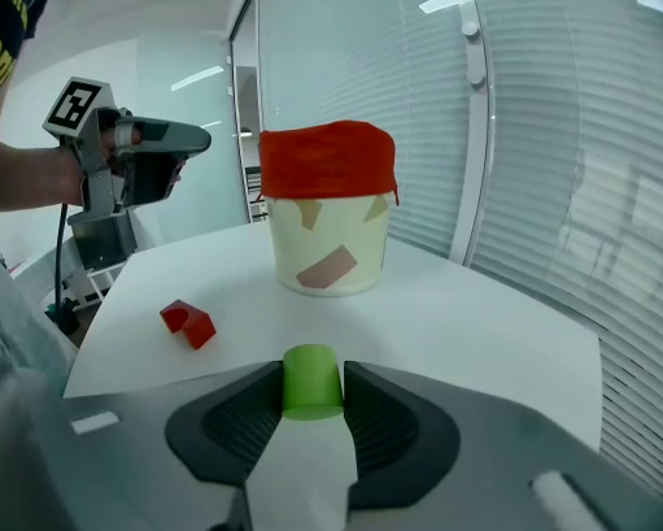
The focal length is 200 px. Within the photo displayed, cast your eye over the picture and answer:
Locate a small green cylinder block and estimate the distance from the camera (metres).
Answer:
(310,381), 0.094 metres

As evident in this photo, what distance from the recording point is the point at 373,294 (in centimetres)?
26.0

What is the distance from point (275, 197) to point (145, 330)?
0.770 ft

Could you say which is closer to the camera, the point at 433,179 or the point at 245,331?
the point at 245,331

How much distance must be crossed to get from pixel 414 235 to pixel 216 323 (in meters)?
0.459

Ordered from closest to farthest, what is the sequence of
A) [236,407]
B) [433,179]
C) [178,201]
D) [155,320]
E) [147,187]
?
[236,407] → [147,187] → [155,320] → [433,179] → [178,201]

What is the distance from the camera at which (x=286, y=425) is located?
117 millimetres

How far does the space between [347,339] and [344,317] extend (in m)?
0.033

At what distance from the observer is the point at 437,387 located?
6.5 cm

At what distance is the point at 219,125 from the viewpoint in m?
1.396

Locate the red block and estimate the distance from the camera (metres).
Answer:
[188,322], 0.165 metres

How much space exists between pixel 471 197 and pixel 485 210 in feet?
0.120

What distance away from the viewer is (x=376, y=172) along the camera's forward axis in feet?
0.658

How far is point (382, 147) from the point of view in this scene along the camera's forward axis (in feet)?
0.636

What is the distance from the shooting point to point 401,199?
1.537ft

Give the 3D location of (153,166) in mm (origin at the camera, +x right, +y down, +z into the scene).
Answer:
(-205, -116, 163)

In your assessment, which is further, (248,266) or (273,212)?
(248,266)

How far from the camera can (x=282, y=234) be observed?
236 mm

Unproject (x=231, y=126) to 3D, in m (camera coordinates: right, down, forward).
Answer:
(-0.920, -1.312, 1.478)
